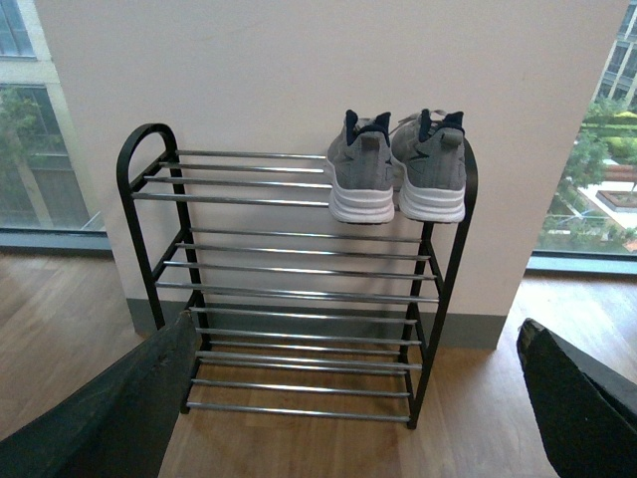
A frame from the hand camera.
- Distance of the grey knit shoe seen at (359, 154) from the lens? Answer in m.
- 0.459 meters
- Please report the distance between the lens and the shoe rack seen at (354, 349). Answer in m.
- 0.926 meters
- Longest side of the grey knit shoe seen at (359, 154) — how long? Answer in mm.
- 140 millimeters
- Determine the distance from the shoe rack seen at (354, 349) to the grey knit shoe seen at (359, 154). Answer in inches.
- 22.9 inches
